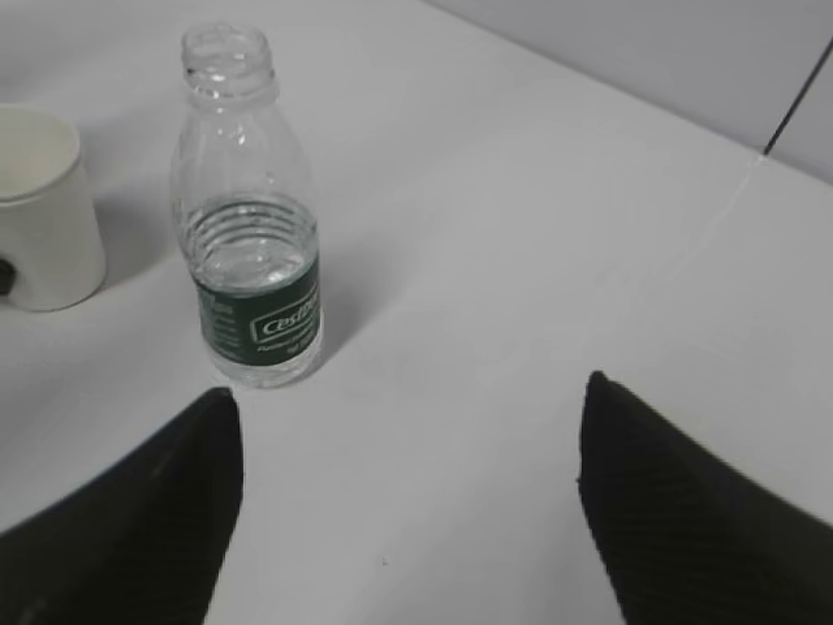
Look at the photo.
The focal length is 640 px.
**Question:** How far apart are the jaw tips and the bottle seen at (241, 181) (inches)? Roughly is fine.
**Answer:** about 6 in

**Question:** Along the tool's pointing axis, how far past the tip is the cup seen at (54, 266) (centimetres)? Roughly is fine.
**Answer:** about 20 cm

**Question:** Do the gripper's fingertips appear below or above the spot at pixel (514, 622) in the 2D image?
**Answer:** above

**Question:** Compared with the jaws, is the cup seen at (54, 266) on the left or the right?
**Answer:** left

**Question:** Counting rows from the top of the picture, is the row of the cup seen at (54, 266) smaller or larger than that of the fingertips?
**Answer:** smaller

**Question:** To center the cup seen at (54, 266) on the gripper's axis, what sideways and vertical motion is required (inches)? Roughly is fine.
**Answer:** left 7 in, then down 2 in

